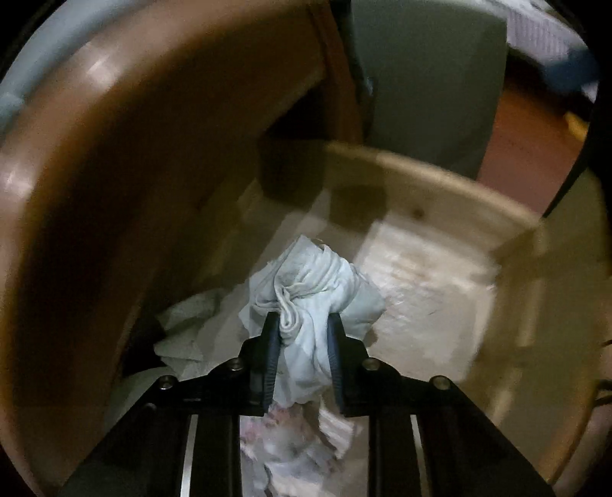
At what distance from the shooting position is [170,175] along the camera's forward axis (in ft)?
0.296

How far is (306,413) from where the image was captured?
17.3 centimetres

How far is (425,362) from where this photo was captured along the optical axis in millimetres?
168

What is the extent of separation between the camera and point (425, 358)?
169 mm

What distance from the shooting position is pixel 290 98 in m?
0.135

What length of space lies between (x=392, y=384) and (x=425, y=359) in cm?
13.3

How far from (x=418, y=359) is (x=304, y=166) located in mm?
220

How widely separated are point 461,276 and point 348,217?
0.421 feet

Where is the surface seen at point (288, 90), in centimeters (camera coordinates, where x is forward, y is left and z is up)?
(12.8, 1.1, 11.3)

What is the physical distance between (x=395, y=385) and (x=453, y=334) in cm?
14.4

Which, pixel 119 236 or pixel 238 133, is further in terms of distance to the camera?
pixel 238 133

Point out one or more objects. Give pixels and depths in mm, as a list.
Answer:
- open drawer [440, 183]: 155 mm

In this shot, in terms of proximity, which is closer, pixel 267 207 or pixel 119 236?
pixel 119 236

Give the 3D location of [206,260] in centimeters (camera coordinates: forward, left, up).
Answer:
(25.9, 11.4, -0.1)

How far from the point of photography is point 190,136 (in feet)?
0.289

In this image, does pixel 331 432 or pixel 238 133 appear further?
pixel 331 432

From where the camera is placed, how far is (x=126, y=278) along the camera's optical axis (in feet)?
0.297

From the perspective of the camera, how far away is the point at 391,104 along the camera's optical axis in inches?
10.12
